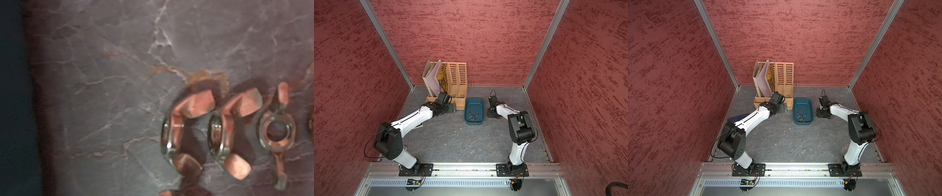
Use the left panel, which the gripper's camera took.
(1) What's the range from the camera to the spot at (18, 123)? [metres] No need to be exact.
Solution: 0.11
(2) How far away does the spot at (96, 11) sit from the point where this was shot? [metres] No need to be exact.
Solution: 0.12
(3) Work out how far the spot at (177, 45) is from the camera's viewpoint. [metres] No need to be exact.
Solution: 0.11
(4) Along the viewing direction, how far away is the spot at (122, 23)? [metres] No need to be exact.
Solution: 0.11
